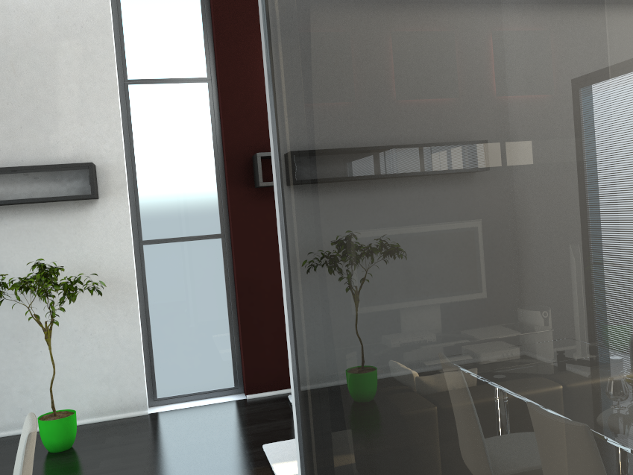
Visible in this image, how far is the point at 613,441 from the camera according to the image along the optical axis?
1.80 ft

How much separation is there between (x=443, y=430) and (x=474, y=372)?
0.50 ft

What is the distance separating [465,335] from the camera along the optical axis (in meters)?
0.81

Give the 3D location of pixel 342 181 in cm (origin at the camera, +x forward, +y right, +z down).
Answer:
(129, 5, -11)

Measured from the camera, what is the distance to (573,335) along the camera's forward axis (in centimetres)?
59

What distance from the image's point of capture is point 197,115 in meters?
6.35

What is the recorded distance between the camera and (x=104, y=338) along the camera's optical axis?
6.00 meters

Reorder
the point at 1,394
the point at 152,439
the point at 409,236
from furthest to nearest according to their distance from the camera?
the point at 1,394 → the point at 152,439 → the point at 409,236

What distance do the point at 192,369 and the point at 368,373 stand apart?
542 centimetres

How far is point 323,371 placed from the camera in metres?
1.61

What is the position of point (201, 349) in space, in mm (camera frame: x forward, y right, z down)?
(6412, -1102, 1075)

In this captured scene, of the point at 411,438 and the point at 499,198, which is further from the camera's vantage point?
the point at 411,438

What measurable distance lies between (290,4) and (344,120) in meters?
0.51

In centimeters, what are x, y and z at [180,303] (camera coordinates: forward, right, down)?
(636, -129, 63)

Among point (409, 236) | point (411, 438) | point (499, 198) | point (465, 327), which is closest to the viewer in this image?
point (499, 198)

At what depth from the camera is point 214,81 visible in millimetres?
6368

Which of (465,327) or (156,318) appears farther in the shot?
(156,318)

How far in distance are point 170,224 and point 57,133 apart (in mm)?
1258

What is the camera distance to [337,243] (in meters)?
1.37

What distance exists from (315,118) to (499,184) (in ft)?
2.68

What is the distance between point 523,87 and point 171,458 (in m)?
4.79

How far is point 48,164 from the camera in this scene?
19.2ft

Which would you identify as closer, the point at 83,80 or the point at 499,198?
the point at 499,198
